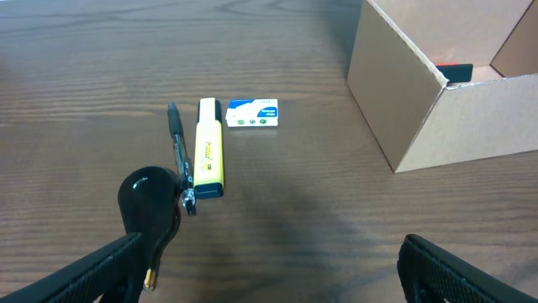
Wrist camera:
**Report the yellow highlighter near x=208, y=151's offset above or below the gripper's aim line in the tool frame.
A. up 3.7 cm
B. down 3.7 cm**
B

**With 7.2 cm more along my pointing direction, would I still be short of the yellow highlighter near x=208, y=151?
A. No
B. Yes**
B

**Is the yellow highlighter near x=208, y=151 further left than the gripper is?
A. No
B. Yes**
B

